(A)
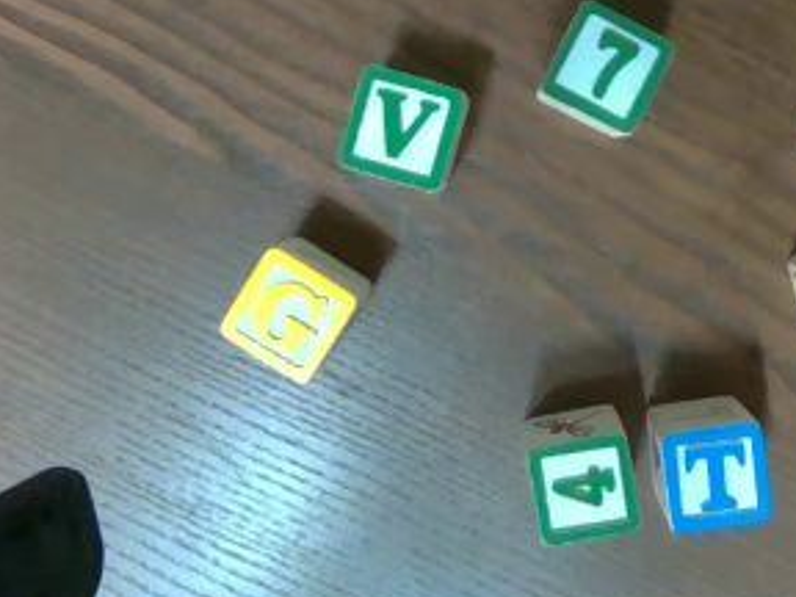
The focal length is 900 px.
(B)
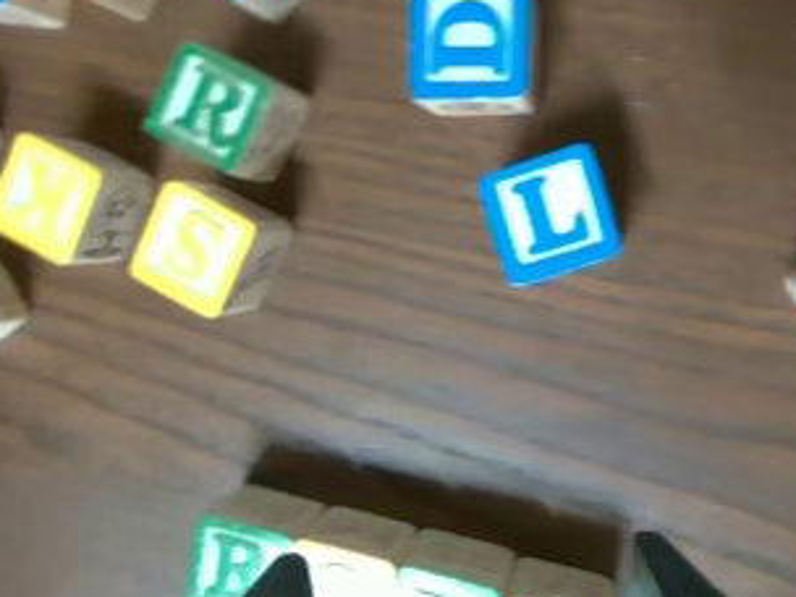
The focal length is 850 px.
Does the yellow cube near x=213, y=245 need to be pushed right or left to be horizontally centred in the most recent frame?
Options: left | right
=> right
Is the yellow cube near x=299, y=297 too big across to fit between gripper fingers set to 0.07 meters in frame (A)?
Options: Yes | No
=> No
